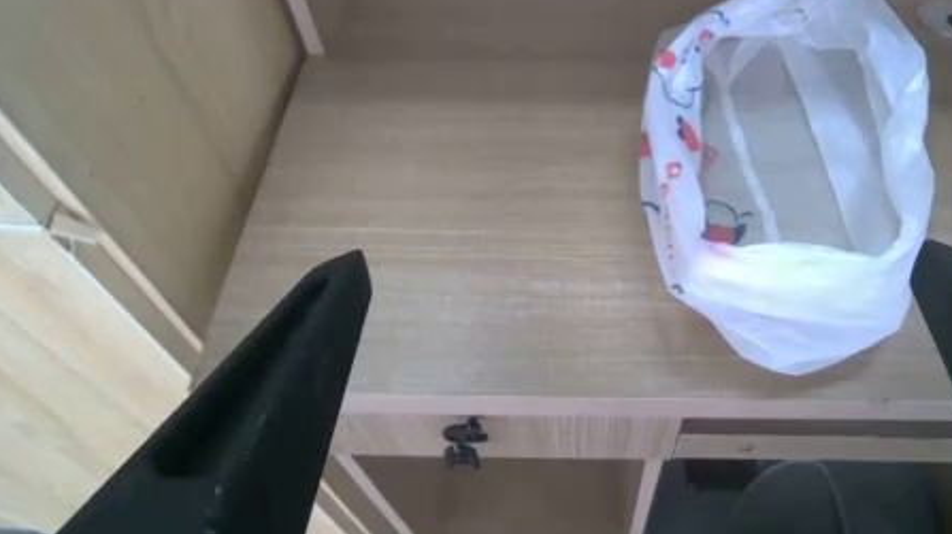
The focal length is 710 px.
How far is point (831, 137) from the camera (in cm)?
53.8
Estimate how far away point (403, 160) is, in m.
0.537
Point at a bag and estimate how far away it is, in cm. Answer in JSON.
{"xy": [782, 156], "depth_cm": 53.4}
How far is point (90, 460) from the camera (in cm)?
68.4
